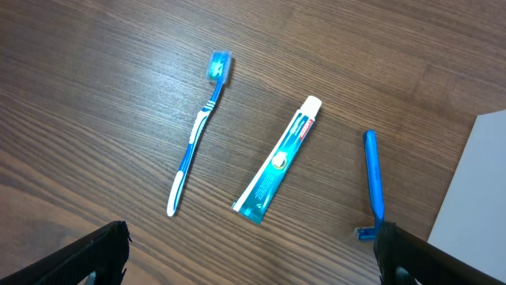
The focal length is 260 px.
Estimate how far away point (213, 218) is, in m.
0.274
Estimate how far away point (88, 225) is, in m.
0.275
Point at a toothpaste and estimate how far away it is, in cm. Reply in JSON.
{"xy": [251, 203], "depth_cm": 26.8}
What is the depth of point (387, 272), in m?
0.087
